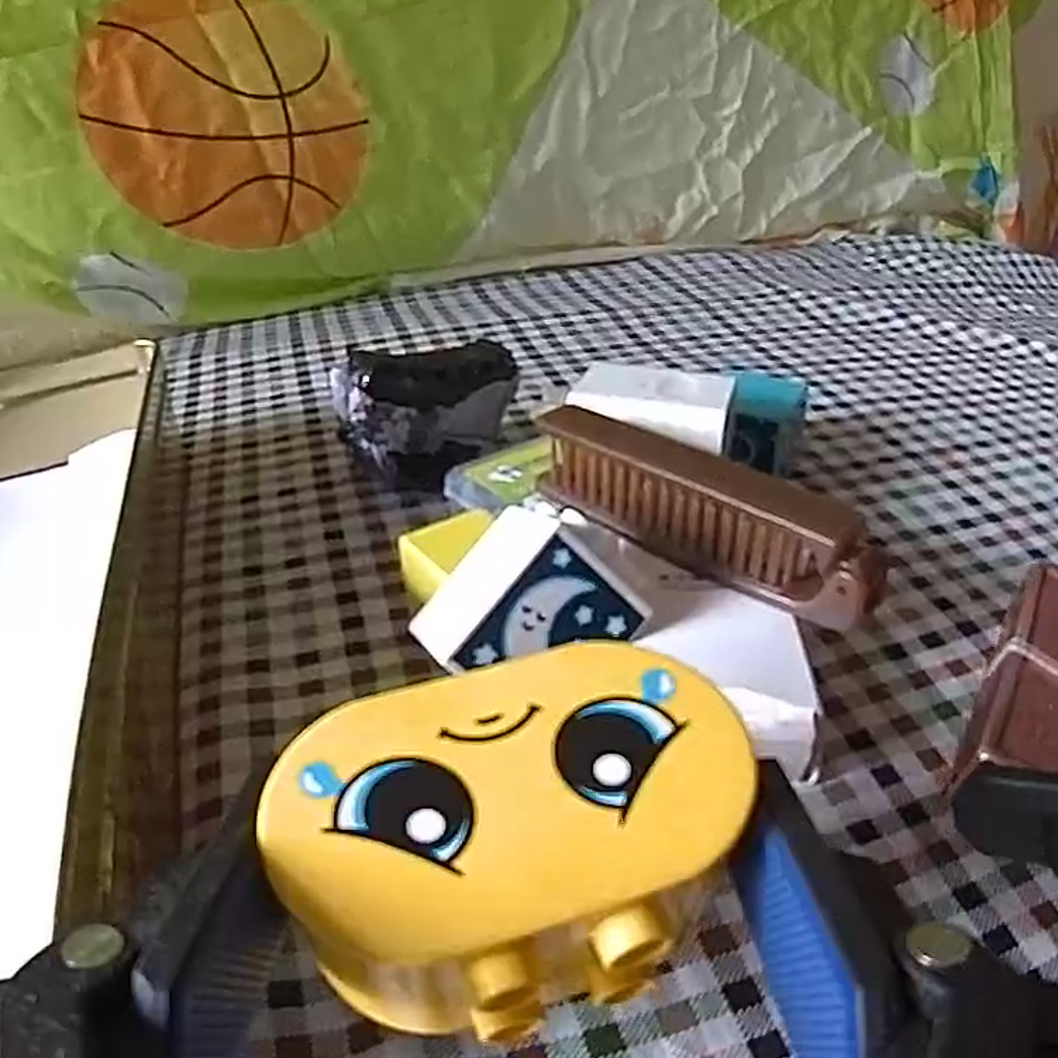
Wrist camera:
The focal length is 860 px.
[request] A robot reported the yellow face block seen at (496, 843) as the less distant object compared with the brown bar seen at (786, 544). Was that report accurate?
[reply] yes
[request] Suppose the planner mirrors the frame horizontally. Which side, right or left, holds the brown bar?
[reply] left
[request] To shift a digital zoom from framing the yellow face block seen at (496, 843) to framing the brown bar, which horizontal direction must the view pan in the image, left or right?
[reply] right
